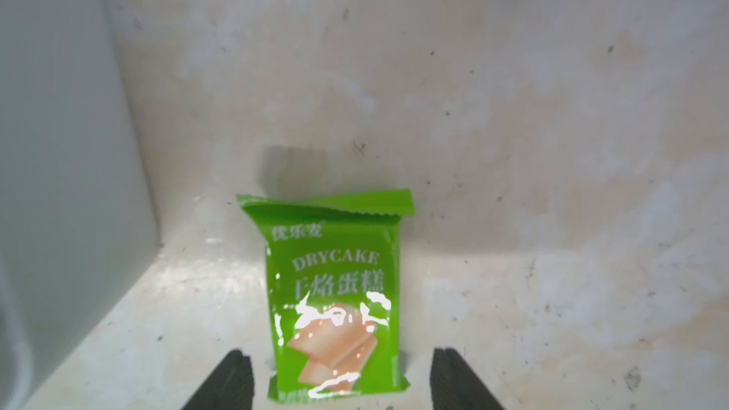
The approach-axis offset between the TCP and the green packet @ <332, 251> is 0.7 inches.
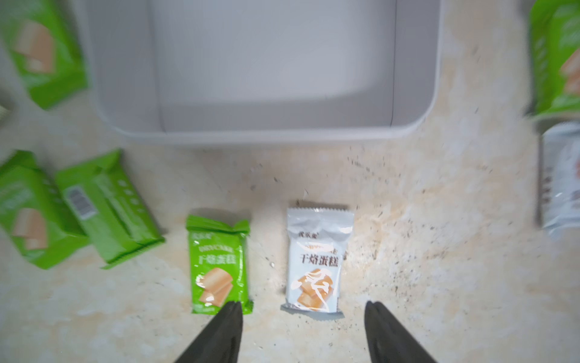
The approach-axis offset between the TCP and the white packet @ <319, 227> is 2.9 inches.
